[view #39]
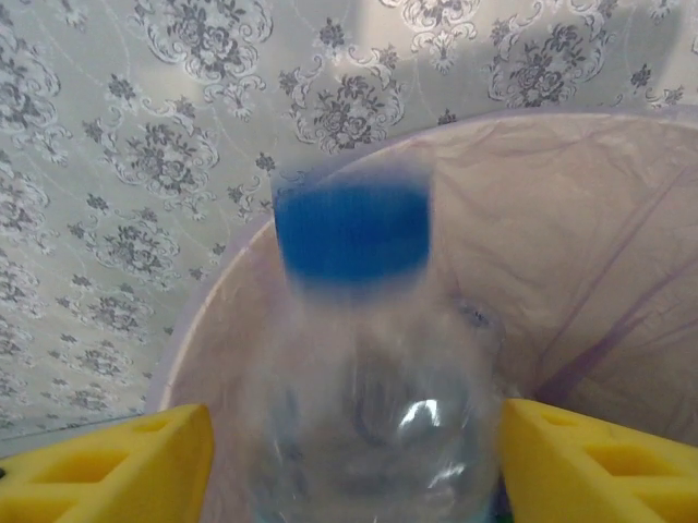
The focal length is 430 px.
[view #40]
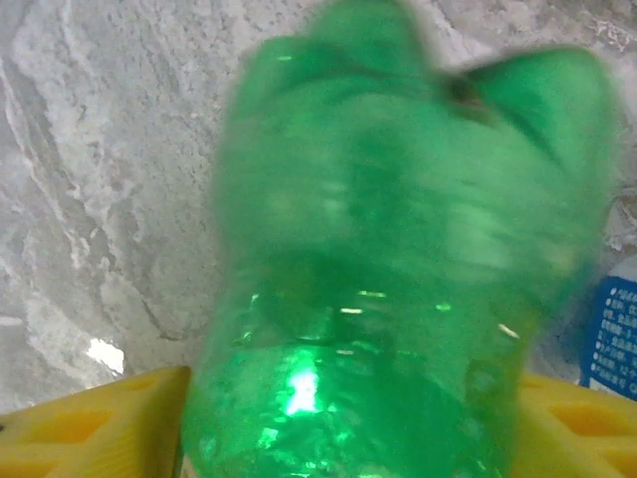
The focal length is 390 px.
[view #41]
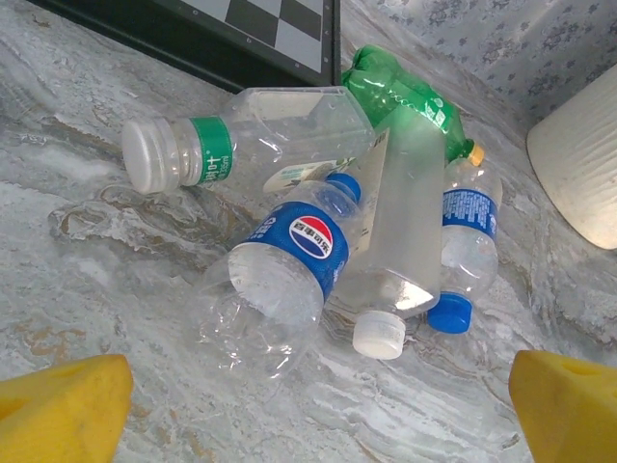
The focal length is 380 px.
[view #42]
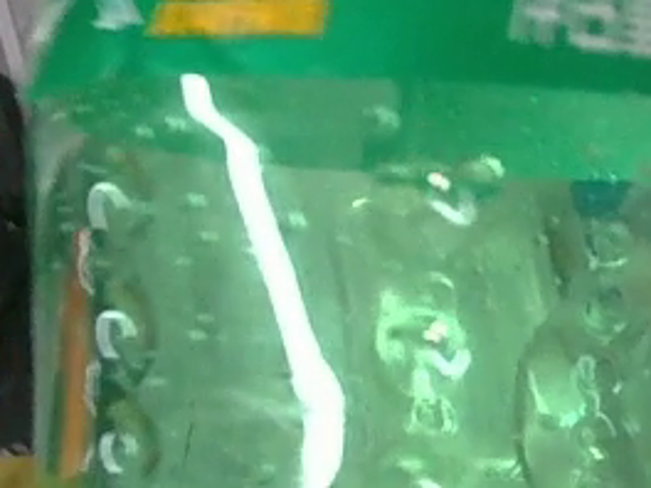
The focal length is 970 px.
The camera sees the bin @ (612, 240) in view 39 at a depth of 232 millimetres.
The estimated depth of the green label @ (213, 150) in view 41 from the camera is 208 millimetres.
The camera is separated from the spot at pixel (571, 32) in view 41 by 558 millimetres.
